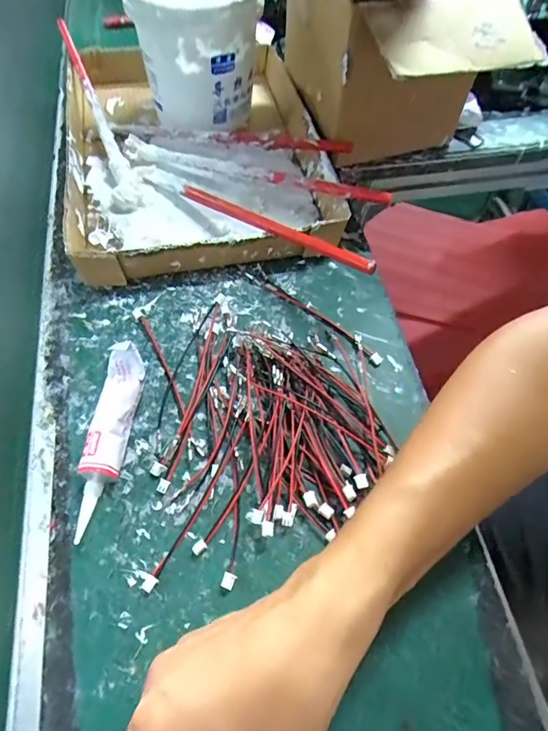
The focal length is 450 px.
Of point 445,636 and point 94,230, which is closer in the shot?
point 445,636

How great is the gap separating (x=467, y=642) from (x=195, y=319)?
11.31 inches

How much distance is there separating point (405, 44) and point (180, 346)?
27.8 centimetres

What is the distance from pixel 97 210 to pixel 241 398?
0.815ft

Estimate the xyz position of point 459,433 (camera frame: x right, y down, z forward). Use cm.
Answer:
(9.6, 3.5, 23.0)

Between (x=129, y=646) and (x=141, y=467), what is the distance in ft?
0.340

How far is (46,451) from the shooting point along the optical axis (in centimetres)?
31.1

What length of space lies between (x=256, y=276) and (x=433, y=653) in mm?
300

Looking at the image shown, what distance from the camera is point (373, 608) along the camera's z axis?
187 mm

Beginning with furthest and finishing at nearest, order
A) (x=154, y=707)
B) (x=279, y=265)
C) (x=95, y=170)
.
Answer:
(x=95, y=170) → (x=279, y=265) → (x=154, y=707)

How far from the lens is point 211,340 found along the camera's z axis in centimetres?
35.5

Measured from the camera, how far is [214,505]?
0.959ft

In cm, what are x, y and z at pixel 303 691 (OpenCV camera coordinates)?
(1.1, 12.6, 17.2)

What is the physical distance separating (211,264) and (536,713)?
0.374 metres

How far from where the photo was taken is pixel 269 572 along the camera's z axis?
0.899 feet

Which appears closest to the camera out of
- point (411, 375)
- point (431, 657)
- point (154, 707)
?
point (154, 707)

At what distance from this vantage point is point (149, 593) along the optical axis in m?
0.266

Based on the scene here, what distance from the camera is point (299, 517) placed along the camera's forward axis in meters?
0.291

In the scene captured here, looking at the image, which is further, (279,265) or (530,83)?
(530,83)

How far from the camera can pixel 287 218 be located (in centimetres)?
44.6

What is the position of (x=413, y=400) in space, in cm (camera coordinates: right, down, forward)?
(10.5, 2.6, 33.6)

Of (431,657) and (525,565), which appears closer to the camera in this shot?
(431,657)

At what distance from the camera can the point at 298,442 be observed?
307mm
